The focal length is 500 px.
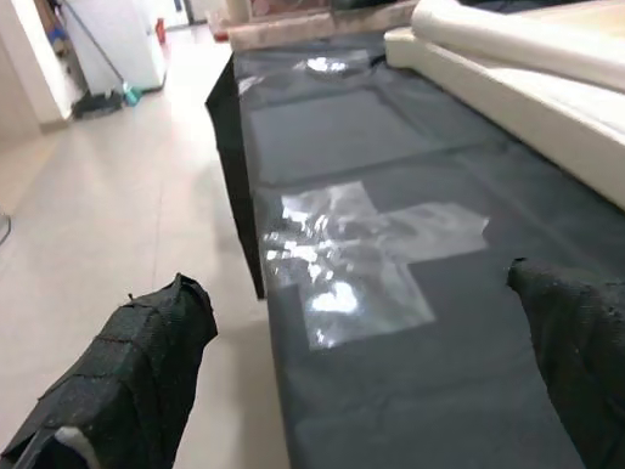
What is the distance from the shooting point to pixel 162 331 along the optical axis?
0.272 feet

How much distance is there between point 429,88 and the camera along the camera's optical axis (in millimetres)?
523

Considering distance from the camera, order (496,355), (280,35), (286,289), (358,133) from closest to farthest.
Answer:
(496,355), (286,289), (358,133), (280,35)

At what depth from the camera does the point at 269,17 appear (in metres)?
1.167

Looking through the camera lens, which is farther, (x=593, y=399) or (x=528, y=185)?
(x=528, y=185)

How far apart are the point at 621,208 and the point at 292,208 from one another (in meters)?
0.201

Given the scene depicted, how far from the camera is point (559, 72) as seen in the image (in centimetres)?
37.4

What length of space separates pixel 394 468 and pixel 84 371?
0.122 metres

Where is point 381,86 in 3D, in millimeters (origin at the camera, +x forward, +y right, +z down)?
(546, 77, -163)

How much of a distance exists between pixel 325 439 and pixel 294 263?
4.74 inches

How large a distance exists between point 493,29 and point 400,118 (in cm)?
11.5

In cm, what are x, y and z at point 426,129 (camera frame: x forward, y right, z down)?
(42.6, 9.9, -9.1)

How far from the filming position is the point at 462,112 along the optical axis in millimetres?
449

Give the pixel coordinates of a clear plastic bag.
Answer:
(364,244)

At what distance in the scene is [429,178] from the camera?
347 millimetres

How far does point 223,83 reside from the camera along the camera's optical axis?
34.29 inches

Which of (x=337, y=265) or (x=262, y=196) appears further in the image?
(x=262, y=196)

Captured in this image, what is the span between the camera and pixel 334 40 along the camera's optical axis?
32.24 inches
